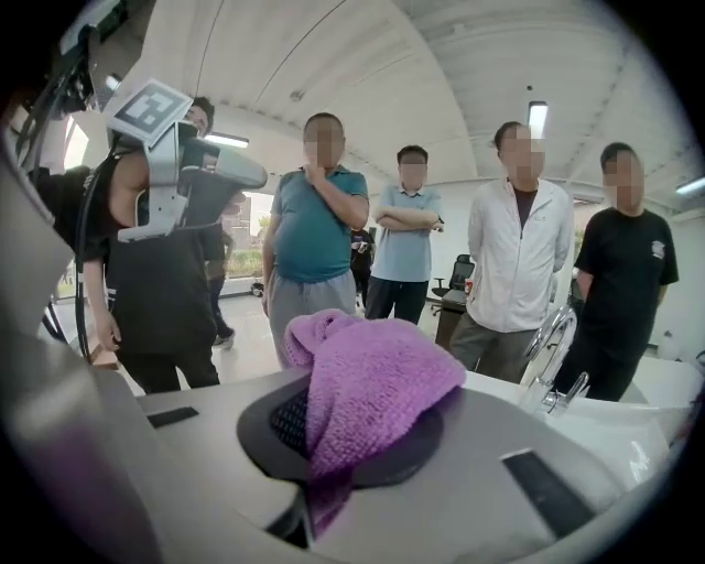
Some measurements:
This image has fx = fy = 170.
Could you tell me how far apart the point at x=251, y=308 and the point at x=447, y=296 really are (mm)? I get 2819 mm.
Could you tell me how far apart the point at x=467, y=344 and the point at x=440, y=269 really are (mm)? I get 2977 mm.
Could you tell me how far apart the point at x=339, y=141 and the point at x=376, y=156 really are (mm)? I get 2494 mm.
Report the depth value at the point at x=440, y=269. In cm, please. About 326.7 cm from the camera.
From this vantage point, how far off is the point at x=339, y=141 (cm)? It's about 59.0 cm away.
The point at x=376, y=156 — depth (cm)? The point at x=376, y=156 sits about 247.0 cm away.
